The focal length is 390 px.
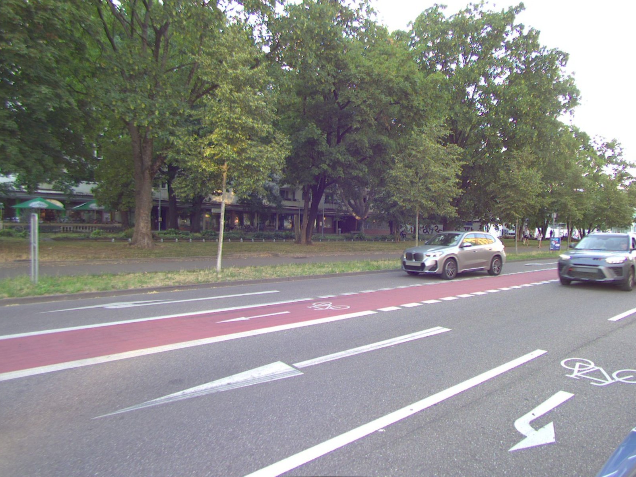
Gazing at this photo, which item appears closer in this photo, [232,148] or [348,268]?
[232,148]

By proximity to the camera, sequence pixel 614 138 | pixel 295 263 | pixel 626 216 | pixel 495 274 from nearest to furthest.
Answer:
pixel 495 274, pixel 295 263, pixel 626 216, pixel 614 138

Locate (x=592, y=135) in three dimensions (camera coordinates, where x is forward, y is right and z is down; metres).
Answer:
(51.62, 36.75, -13.23)

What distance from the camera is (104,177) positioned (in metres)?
19.7

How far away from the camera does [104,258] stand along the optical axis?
14408mm

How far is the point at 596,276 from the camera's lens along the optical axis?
10.9 m

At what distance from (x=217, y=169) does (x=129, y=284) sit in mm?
4278

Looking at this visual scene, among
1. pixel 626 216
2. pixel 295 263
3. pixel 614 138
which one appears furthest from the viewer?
pixel 614 138

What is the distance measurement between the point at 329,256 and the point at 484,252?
7.85 m

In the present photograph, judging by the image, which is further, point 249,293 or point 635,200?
point 635,200

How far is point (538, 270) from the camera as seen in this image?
1582 centimetres

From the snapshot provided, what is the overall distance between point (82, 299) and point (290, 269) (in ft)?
22.6

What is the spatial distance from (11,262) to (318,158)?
11652 mm

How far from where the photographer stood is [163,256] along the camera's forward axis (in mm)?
15686

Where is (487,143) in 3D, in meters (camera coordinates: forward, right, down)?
(25.85, 11.28, -6.06)

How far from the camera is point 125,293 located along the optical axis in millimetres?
9543

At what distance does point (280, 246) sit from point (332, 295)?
40.4ft

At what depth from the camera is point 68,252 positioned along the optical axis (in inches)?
591

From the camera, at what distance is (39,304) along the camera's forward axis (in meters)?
8.19

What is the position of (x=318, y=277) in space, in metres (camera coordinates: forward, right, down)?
(13.17, 0.02, 1.25)

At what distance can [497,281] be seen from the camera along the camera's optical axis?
39.9 feet

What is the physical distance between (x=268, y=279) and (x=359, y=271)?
12.5ft
